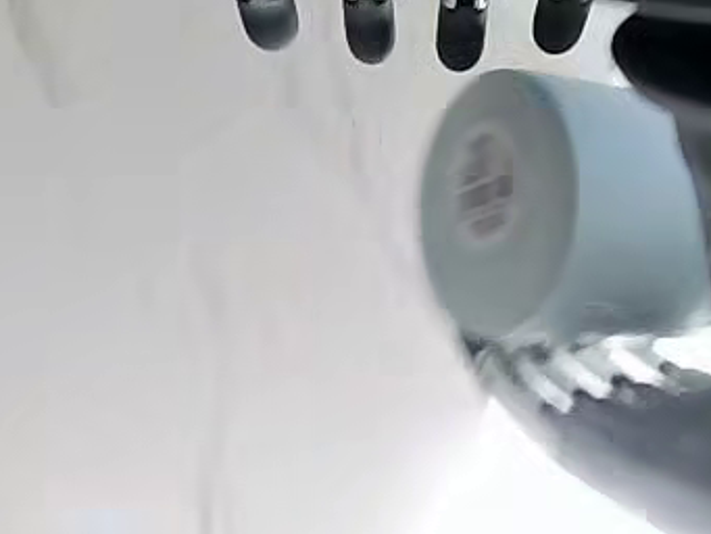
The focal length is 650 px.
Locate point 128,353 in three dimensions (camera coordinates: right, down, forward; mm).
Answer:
(-257, 100, 814)

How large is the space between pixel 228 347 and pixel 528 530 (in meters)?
0.478

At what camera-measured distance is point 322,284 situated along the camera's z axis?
0.914 m

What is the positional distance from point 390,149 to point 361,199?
0.350 feet

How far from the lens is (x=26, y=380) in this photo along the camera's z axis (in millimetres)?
774

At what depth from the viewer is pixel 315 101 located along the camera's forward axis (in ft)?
3.294

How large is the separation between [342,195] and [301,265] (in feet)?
0.429

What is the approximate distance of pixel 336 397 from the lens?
0.873 meters

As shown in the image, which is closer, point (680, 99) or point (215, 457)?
point (680, 99)

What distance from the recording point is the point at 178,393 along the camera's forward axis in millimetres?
818

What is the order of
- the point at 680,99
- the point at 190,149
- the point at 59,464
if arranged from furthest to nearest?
1. the point at 190,149
2. the point at 59,464
3. the point at 680,99

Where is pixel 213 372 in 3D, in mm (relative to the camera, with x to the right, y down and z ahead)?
(-168, 128, 838)

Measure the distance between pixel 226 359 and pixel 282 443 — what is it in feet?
0.409

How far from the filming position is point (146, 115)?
2.981ft

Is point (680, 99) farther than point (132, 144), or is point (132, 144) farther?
point (132, 144)

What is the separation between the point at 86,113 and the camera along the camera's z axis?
0.880 meters

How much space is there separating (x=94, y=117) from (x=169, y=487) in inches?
18.19

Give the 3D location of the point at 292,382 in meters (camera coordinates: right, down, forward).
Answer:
(-0.076, 0.148, 0.862)

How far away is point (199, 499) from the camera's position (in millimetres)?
793

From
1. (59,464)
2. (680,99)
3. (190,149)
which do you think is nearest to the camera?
(680,99)

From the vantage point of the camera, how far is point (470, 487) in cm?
88.8

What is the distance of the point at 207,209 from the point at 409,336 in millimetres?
323
